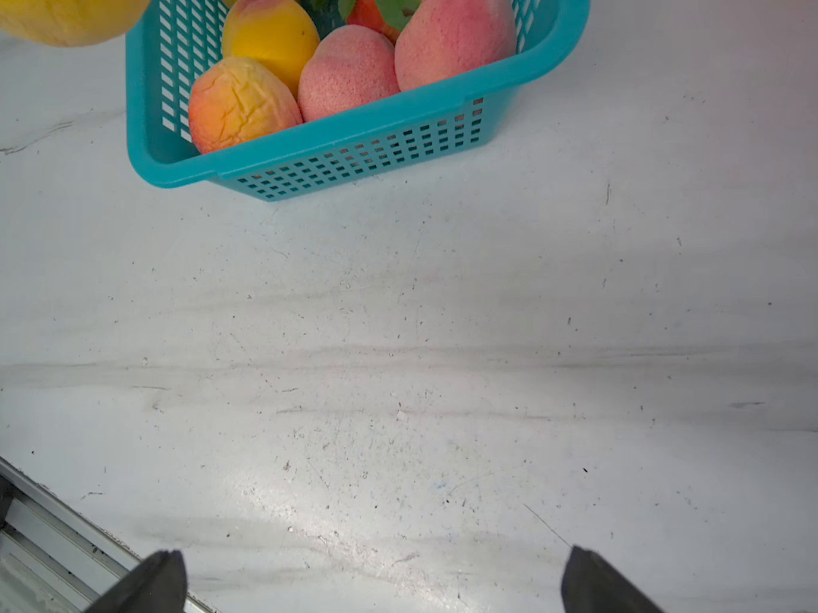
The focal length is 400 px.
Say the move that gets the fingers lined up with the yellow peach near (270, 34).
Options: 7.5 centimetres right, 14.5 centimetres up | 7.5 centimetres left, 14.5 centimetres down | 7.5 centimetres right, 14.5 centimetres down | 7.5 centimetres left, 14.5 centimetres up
7.5 centimetres left, 14.5 centimetres up
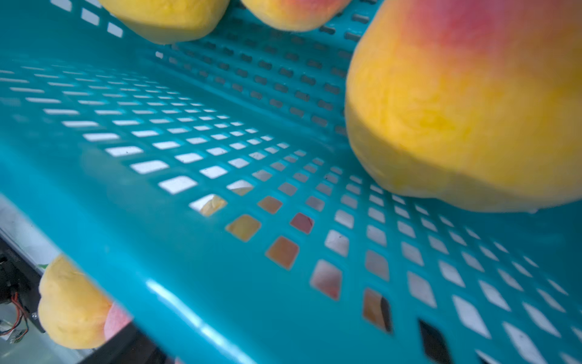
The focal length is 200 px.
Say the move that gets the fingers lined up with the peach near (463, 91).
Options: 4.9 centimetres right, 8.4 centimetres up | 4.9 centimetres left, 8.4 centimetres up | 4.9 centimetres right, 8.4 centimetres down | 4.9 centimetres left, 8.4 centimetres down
4.9 centimetres right, 8.4 centimetres up
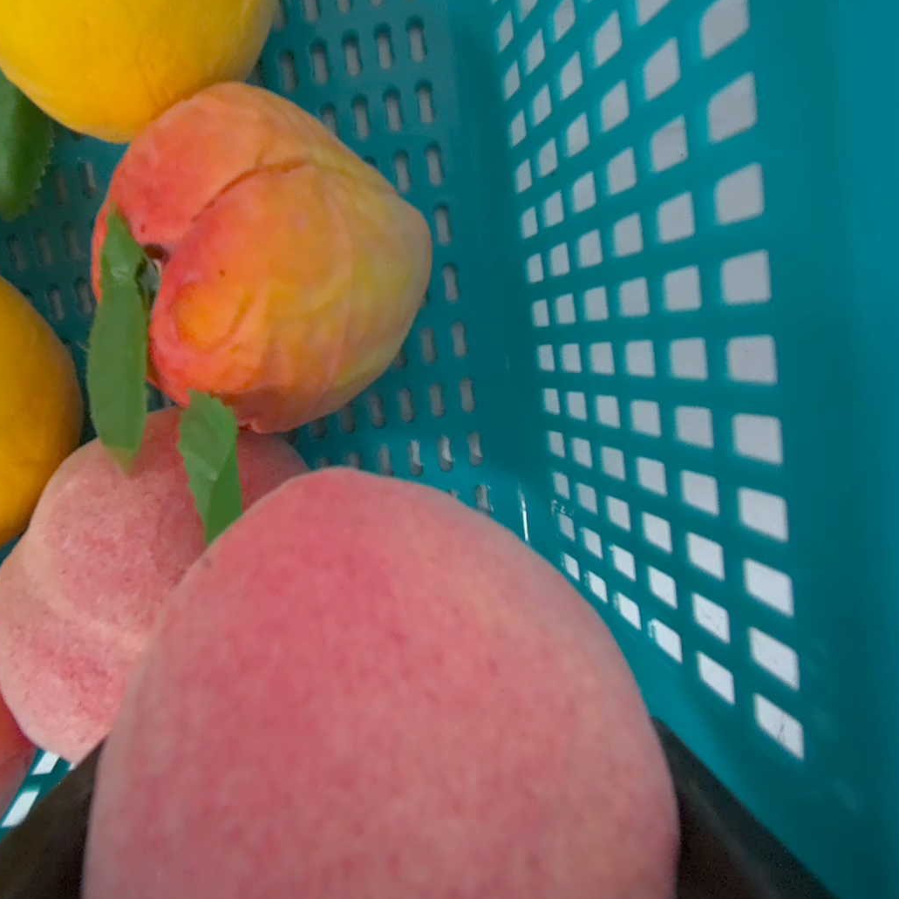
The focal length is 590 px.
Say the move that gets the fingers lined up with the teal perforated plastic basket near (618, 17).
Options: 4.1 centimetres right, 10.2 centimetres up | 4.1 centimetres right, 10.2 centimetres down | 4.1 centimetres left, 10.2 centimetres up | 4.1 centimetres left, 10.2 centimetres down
4.1 centimetres right, 10.2 centimetres up
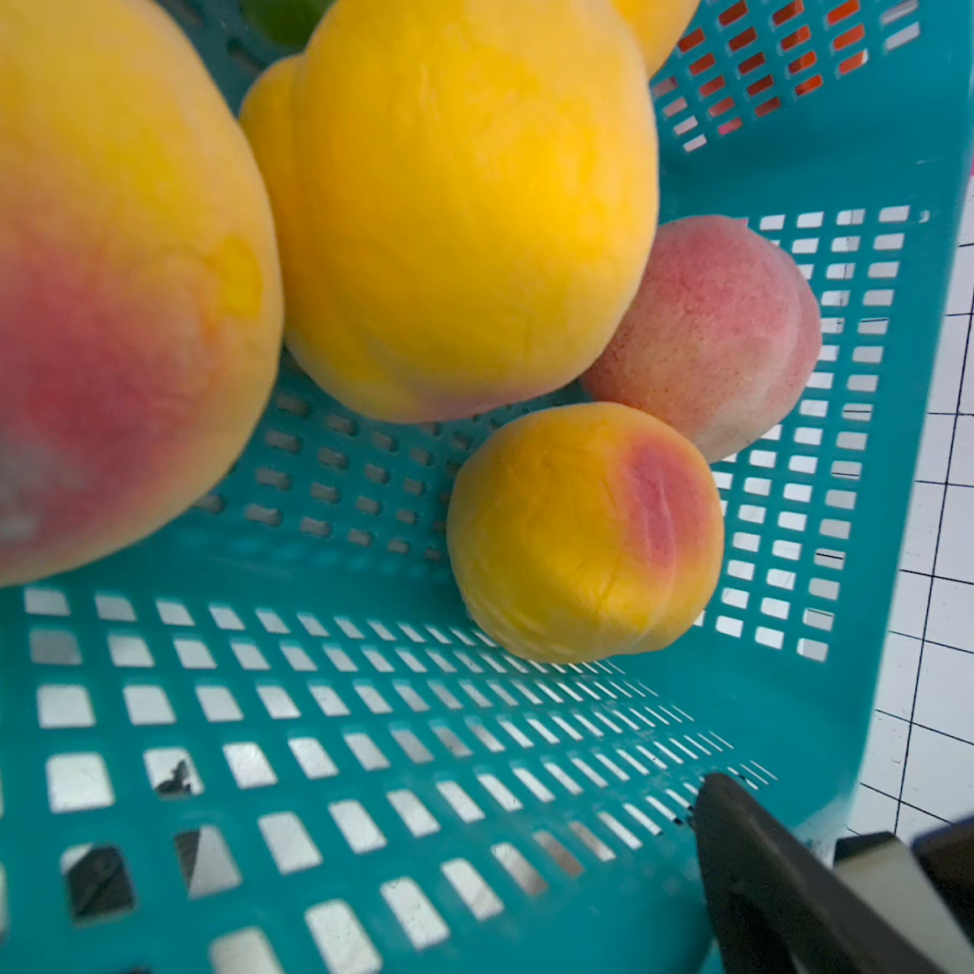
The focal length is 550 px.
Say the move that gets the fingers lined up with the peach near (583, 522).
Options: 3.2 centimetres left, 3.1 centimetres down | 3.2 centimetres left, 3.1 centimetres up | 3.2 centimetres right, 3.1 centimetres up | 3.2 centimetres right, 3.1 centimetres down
3.2 centimetres right, 3.1 centimetres up
